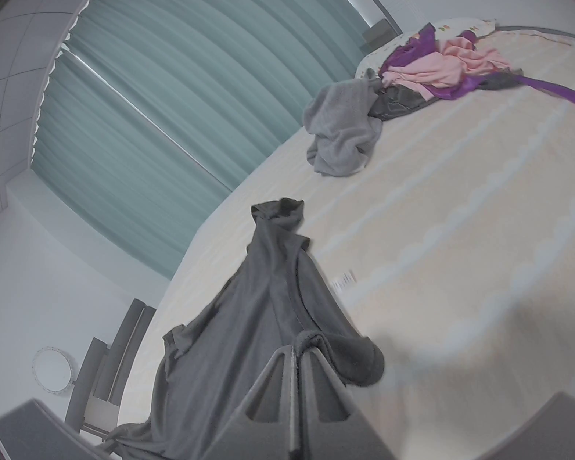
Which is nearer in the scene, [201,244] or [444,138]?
[444,138]

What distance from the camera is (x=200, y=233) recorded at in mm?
1196

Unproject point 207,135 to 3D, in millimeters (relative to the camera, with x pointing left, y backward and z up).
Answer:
(635, -1381, 758)

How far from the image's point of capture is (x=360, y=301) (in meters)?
0.151

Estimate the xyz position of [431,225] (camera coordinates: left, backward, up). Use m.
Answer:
(-0.129, -0.146, 0.007)

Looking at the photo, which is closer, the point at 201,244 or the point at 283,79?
the point at 201,244

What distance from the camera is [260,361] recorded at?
17.3 centimetres

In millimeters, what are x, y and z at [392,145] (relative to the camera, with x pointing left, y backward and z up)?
(-168, -274, 141)

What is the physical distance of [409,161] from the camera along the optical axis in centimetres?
22.1

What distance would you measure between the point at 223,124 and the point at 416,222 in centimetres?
156.4

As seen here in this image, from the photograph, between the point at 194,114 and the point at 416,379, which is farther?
the point at 194,114

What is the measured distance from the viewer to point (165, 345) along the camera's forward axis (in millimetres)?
375

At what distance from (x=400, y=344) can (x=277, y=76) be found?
5.235ft

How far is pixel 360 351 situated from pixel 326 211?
206mm

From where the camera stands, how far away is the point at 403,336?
10.7 centimetres

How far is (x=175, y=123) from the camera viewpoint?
1298mm

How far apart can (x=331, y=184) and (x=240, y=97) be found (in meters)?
1.350

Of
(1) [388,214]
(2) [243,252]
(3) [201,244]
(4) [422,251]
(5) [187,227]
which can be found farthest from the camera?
(5) [187,227]

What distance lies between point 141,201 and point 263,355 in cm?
211.6

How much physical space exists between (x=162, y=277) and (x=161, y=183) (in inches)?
53.34

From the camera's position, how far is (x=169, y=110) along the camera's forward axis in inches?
48.56

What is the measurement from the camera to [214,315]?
1.039 feet

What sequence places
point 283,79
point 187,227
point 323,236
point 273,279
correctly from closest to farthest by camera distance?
point 273,279 → point 323,236 → point 283,79 → point 187,227
